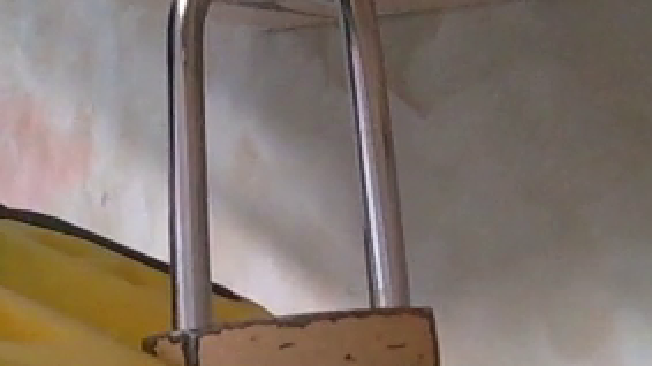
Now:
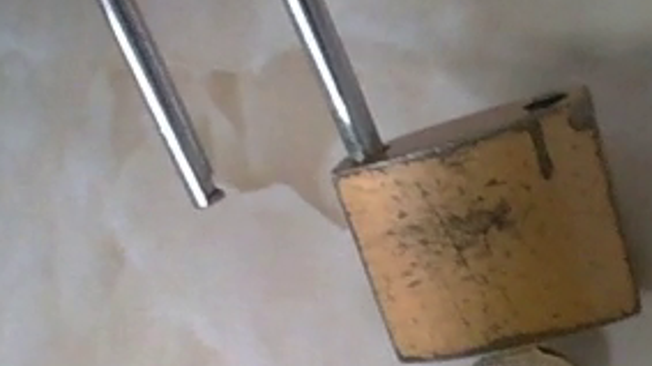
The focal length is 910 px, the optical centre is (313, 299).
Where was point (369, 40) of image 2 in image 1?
out of view
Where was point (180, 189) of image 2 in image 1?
hidden
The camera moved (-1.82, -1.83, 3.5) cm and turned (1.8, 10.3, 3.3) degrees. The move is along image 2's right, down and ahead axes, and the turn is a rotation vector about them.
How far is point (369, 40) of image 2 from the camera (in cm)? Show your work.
In image 1: out of view, so can't triangulate
Estimated depth ≈ 13.9 cm
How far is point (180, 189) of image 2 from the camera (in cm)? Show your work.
In image 1: hidden, so can't triangulate
Estimated depth ≈ 17.6 cm
